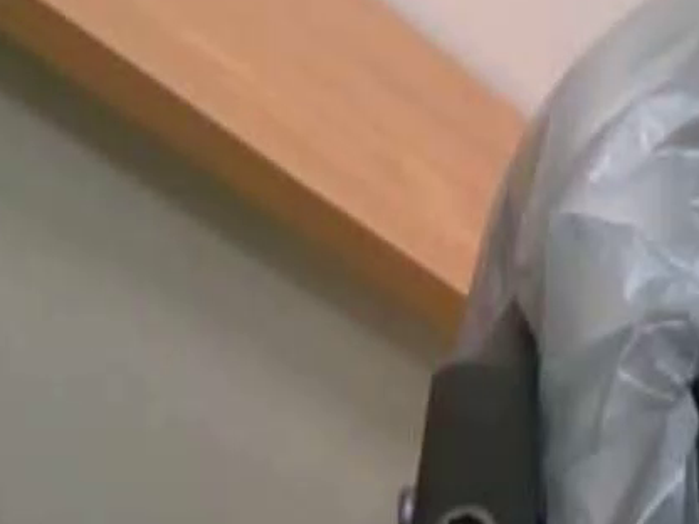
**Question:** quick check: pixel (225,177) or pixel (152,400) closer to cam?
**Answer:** Pixel (225,177)

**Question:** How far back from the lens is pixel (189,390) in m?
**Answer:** About 0.288 metres

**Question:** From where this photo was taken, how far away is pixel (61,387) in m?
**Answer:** About 0.287 metres

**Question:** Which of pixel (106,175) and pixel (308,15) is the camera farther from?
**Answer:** Pixel (308,15)

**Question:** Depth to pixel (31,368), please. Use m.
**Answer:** About 0.285 metres

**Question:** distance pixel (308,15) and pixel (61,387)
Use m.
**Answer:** About 0.185 metres

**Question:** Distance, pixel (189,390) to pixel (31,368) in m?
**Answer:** About 0.048 metres

